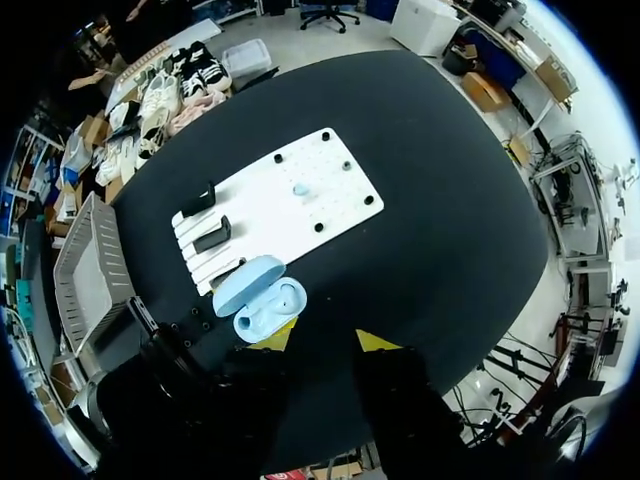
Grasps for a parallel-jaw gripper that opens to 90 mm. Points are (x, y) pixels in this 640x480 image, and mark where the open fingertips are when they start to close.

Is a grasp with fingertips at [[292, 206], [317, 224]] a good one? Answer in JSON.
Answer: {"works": false, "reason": "slips"}

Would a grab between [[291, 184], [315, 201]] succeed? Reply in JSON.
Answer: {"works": true}

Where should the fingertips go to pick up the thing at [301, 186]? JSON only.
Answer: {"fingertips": [[280, 193], [323, 197]]}

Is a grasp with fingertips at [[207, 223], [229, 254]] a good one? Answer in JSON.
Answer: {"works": true}

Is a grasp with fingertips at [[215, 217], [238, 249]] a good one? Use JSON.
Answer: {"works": true}

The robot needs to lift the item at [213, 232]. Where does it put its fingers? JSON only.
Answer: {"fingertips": [[212, 226], [224, 252]]}

